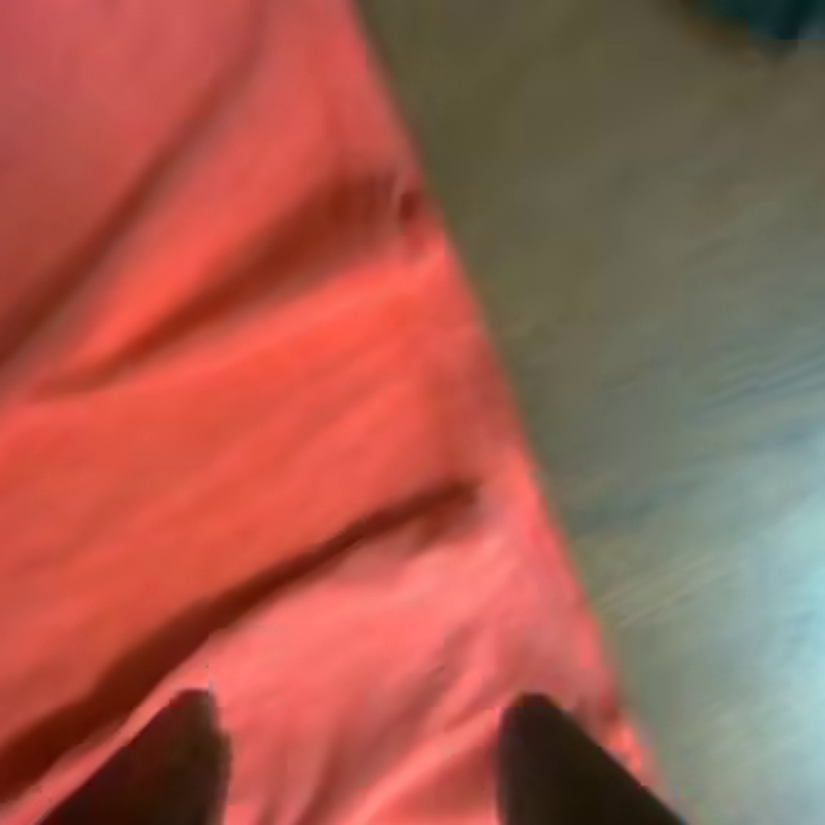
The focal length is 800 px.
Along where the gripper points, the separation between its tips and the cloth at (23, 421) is 154 mm.
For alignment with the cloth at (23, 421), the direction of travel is left.
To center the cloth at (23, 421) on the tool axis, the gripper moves 105 mm to the left and 26 mm down.
